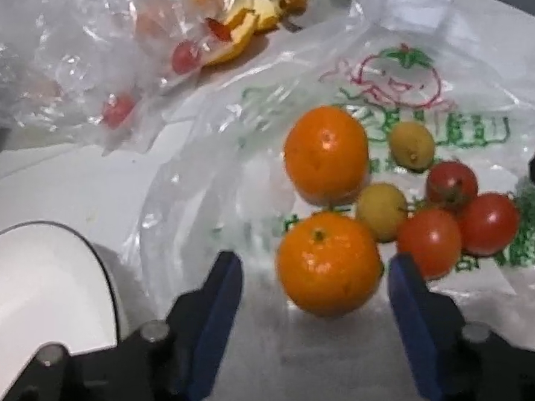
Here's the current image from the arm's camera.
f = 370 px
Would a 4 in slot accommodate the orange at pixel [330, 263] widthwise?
Yes
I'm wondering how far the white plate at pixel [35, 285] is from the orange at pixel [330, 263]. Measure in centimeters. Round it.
17 cm
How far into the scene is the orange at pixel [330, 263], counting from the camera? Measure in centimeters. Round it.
13 cm
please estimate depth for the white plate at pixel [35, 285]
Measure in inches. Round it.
6 in
